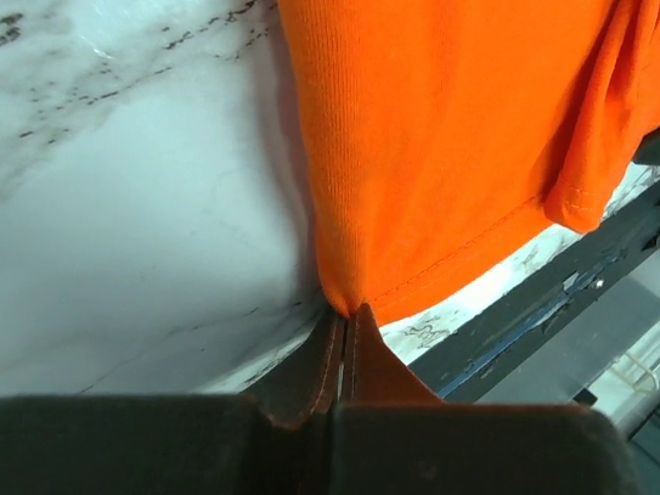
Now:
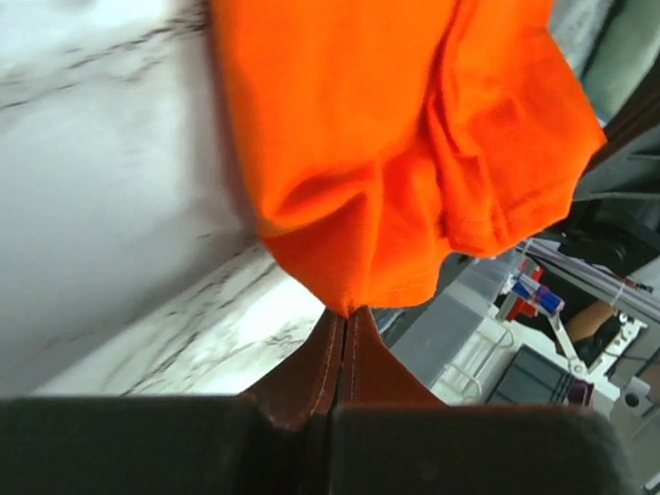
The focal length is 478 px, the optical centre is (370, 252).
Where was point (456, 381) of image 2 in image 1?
[628, 371]
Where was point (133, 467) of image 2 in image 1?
on the gripper
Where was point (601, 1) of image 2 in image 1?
out of view
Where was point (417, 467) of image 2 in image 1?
on the gripper
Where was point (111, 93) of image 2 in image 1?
[213, 74]
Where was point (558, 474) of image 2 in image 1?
on the gripper
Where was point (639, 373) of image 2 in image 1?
out of view
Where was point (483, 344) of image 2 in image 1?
out of view
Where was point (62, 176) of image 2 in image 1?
[168, 169]
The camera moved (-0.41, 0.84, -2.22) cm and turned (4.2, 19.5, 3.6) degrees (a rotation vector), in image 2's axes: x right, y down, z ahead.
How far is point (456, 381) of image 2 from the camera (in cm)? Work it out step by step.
Match in image 1: (628, 371)
Lens distortion: small
With the camera's turn undone = (628, 371) rotated by (-4.2, -19.5, -3.6) degrees = (454, 383)
Parallax in x = 454 - 456 = -2 px, too small to triangulate
Depth by eye ~ 262.0 cm
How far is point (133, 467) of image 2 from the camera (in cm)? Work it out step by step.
Match in image 1: it moves with the camera, so can't triangulate
Depth by eye ~ 3.0 cm
